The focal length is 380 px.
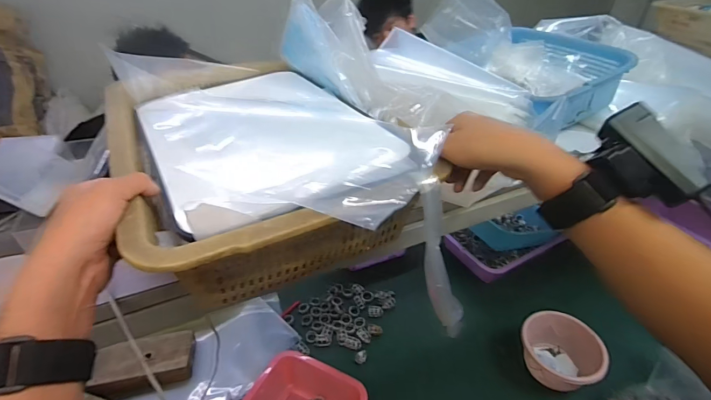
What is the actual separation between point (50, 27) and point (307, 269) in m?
2.098

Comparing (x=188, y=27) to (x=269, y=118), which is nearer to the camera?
(x=269, y=118)

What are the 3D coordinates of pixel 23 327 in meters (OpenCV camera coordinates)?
(-0.186, 0.071, 0.217)

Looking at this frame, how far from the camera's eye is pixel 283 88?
0.464m

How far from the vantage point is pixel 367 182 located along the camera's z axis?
0.299 meters

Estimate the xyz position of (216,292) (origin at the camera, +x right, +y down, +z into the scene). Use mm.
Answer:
(-109, 72, 302)

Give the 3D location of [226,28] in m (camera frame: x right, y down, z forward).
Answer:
(-0.612, -0.815, 1.792)

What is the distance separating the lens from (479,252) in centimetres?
98.9

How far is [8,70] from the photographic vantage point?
130.0 cm

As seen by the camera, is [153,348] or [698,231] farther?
[698,231]

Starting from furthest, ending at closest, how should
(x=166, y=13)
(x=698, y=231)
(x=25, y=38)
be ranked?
(x=166, y=13) → (x=25, y=38) → (x=698, y=231)

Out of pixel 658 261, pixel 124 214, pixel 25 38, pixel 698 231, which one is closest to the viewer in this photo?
pixel 658 261

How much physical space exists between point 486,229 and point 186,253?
0.798 meters

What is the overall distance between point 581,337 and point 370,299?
0.437 metres

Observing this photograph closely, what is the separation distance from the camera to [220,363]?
0.765 meters

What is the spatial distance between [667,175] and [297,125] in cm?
28.5

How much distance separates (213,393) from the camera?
71.6 cm

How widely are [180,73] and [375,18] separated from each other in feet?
3.481

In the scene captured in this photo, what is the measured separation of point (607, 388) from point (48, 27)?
2403 mm

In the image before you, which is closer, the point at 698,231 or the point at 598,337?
the point at 598,337

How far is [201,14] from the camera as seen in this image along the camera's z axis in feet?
5.709

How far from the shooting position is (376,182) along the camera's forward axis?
29.9cm

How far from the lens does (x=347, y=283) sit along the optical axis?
934 millimetres
